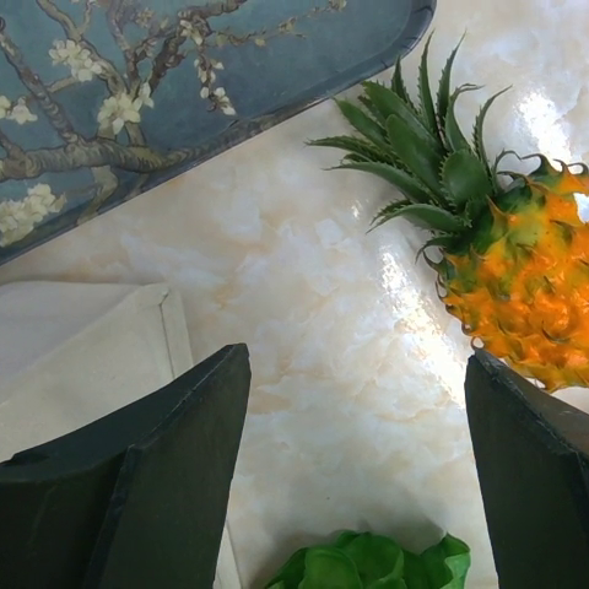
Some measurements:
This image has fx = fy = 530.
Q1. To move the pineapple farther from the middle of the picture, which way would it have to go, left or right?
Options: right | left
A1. right

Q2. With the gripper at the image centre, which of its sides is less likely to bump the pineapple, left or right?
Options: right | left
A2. left

